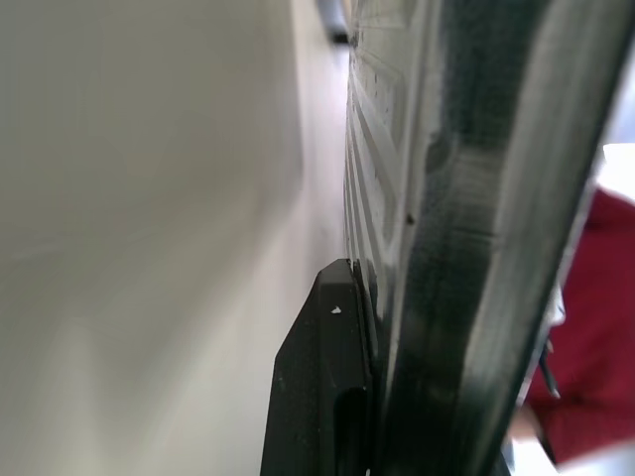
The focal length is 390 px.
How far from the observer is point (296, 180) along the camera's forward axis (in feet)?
0.892

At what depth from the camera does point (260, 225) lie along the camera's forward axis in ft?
0.662

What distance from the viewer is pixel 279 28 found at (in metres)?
0.230

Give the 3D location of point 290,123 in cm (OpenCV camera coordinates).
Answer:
(-1.7, -7.6, 25.5)

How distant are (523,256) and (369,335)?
0.027 meters

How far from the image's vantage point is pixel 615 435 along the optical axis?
0.854 metres

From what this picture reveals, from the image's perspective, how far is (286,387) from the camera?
6.1cm

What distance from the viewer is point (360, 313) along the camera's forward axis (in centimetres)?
7.0

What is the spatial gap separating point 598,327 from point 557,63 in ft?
3.355

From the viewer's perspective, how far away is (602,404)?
85.8 centimetres

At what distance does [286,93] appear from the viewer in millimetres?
244

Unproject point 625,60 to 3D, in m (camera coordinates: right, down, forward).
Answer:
(0.029, -0.017, 0.037)

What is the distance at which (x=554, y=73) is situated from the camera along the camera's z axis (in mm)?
39

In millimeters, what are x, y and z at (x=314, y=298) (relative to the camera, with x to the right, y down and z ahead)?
(0, 11, 76)
